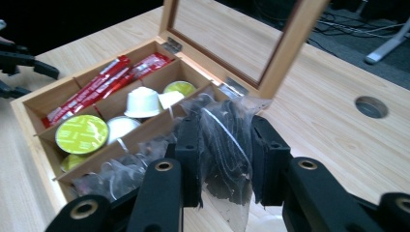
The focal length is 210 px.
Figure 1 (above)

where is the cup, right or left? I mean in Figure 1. left
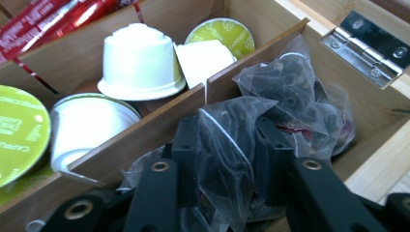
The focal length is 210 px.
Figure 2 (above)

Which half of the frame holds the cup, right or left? left
